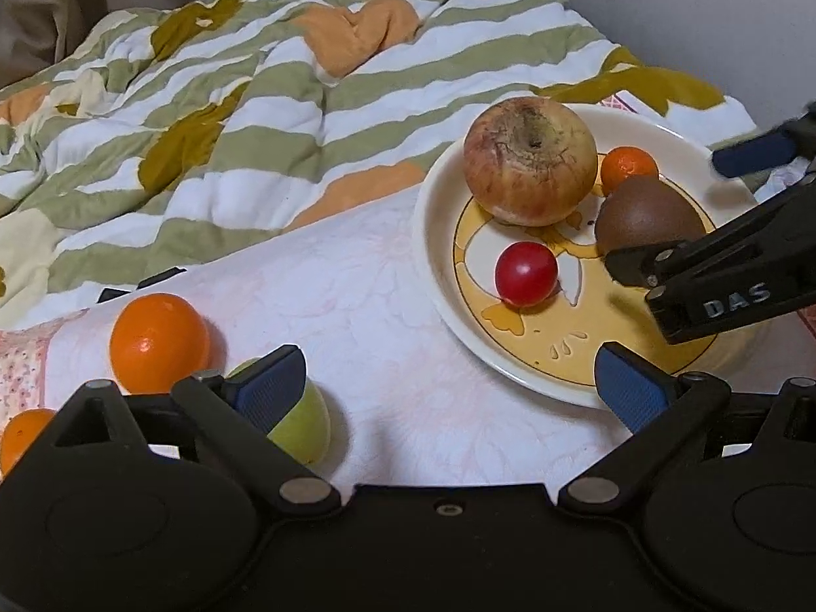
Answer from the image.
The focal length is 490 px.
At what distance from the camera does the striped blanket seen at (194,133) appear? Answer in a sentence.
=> The distance from the camera to the striped blanket seen at (194,133) is 605 mm.
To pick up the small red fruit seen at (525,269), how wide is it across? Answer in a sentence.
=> The true width of the small red fruit seen at (525,269) is 30 mm.
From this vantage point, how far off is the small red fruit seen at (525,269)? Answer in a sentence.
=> The small red fruit seen at (525,269) appears at a camera distance of 233 mm.
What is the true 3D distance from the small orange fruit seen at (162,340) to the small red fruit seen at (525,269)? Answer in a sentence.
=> The direct distance between the small orange fruit seen at (162,340) and the small red fruit seen at (525,269) works out to 181 mm.
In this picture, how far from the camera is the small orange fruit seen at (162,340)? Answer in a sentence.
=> The distance between the lens and the small orange fruit seen at (162,340) is 204 mm.
